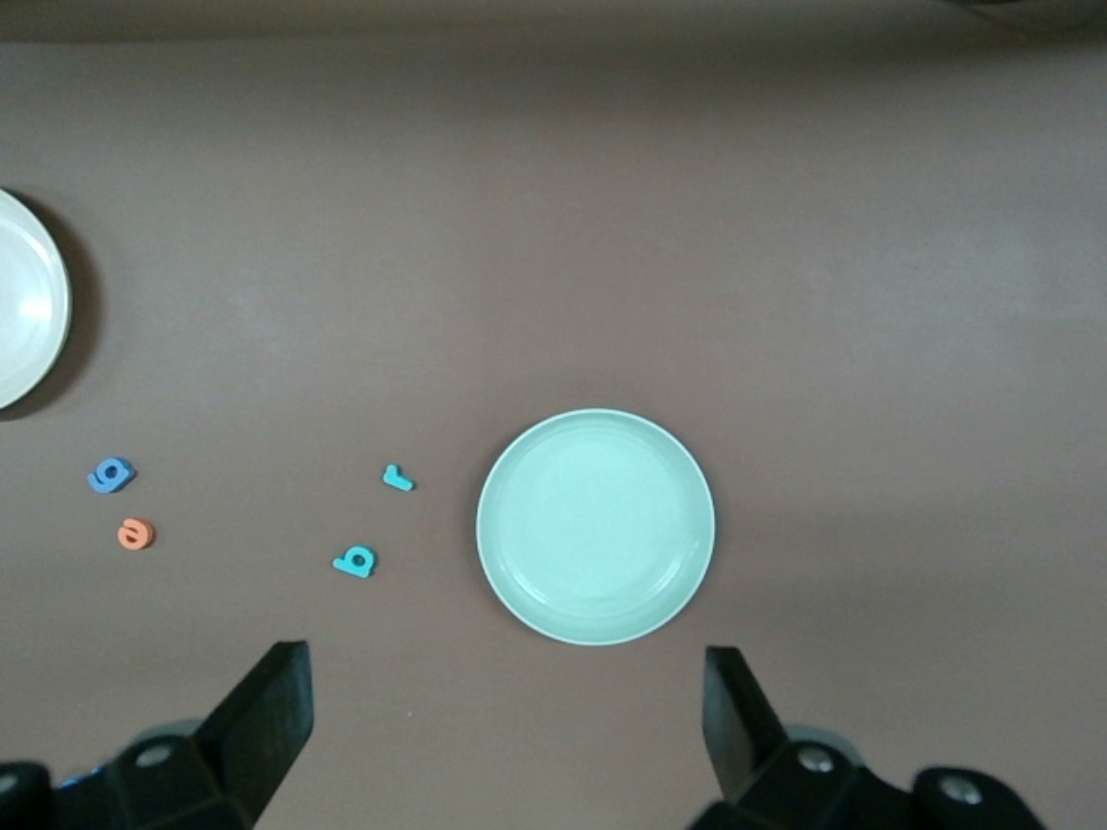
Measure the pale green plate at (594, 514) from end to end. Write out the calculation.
Physical span ≈ 19.6 cm
Opposite edges: (478, 527), (713, 527)
Span in pixels = 713 - 478 = 235 px
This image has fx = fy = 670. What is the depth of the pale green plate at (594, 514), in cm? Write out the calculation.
Depth = focal length × physical span / span in pixels = 670 × 19.6 / 235 = 55.9 cm
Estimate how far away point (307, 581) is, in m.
0.58
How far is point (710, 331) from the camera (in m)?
0.58
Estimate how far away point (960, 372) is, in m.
0.58
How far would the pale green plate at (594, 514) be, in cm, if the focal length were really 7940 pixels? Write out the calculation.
Depth = focal length × physical span / span in pixels = 7940 × 19.6 / 235 = 662.2 cm
